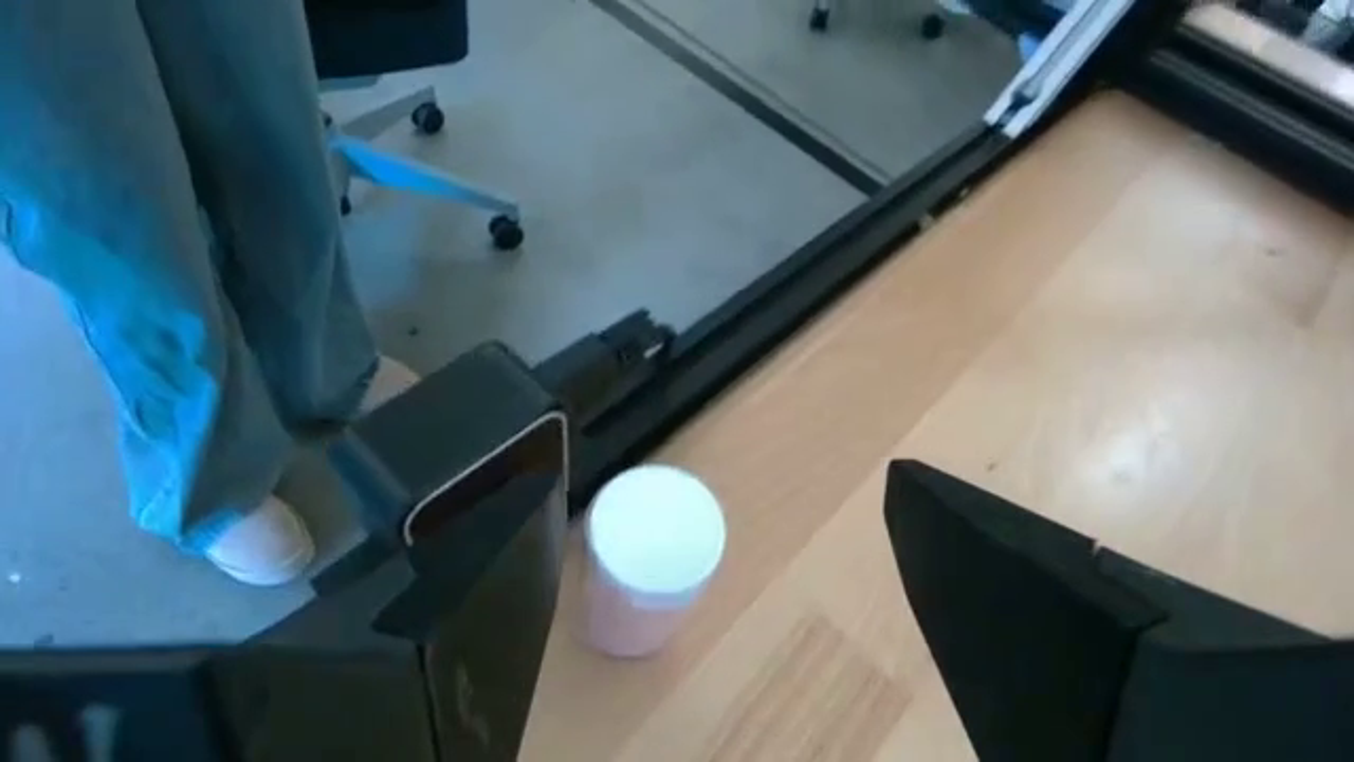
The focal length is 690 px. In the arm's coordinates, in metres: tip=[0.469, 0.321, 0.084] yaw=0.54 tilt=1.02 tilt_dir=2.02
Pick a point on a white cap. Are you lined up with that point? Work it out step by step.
White cap: pixel (656, 517)
Going straight down, the gripper lands at: (705, 554)
Offset right in the image ≈ -0.010 m
Offset up in the image ≈ 0.006 m
Image right, in the arm's axes = (cos(yaw), sin(yaw)) = (cos(0.54), sin(0.54)) = (0.858, 0.514)
Image up, in the arm's axes = (-sin(yaw), cos(yaw)) = (-0.514, 0.858)
Move = offset right * image right + offset up * image up = -0.010 * (0.858, 0.514) + 0.006 * (-0.514, 0.858) = (-0.012, 0.000) m
New position = tip + move = (0.469, 0.321) + (-0.012, 0.000) = (0.457, 0.321) m
Length of the move = sqrt((-0.012)^2 + 0.000^2) = 0.012 m
Lined up (within 0.02 m)? 0.012 < 0.02, so yes
